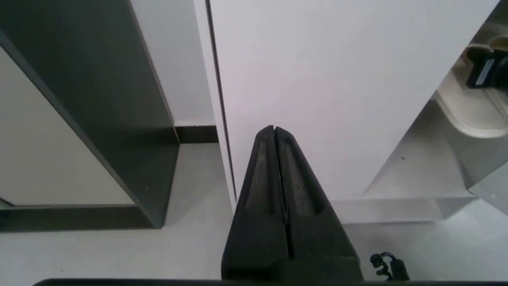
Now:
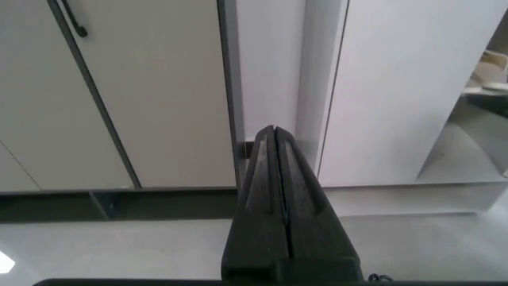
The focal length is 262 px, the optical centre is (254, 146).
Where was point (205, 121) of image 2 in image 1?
[37, 140]
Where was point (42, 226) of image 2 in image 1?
out of view
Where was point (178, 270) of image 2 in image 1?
out of view
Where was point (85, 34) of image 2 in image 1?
out of view
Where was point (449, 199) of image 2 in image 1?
[408, 205]
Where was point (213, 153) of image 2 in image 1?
[77, 173]
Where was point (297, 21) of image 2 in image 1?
out of view
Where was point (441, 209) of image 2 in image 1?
[396, 217]
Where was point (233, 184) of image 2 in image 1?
[125, 201]
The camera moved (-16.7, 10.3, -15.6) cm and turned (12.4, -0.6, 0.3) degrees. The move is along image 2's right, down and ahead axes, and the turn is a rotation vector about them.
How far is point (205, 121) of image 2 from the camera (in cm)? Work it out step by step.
In image 1: (37, 140)
Lens distortion: small
With the camera's turn undone = (37, 140) rotated by (-12.4, 0.6, -0.3) degrees = (38, 198)
Shift in x = 38 - 205 = -167 px
Pixels from centre = 38 - 254 = -216 px
Depth = (focal length * move right - pixels from centre * move ahead) / shift = (262 * (-16.7) - (-216) * (-15.6)) / (-167) = (-4375.4 - 3369.6) / (-167) = -7745 / (-167) = 46.4 cm
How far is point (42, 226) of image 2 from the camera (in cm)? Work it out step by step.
In image 1: out of view, so can't triangulate
Depth ~ 65.1 cm
